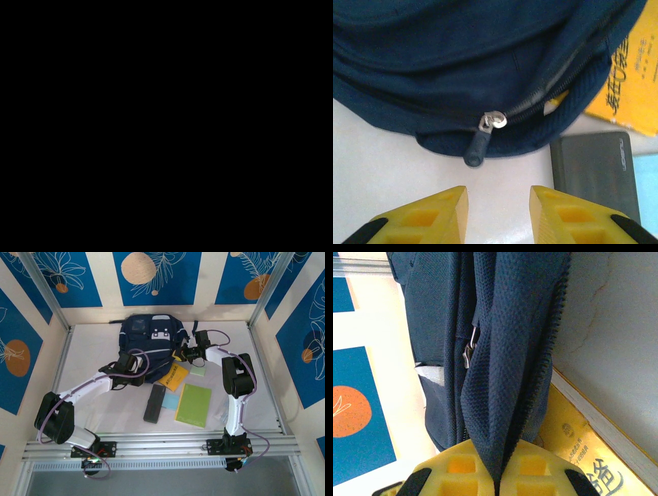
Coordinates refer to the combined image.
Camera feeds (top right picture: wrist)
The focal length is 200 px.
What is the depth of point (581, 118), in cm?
19.9
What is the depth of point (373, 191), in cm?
16.6
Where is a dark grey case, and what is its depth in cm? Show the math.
Location: (597, 167)
Endpoints: (554, 186), (635, 175)
Apparent size = sqrt((635 - 554)^2 + (186 - 175)^2) = 82 px
Actual size ≈ 7.3 cm
Depth = focal length * actual size / apparent size = 200 * 7.3 / 82 = 17.8 cm
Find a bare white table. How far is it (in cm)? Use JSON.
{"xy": [394, 152], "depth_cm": 17.0}
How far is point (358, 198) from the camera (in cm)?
16.4
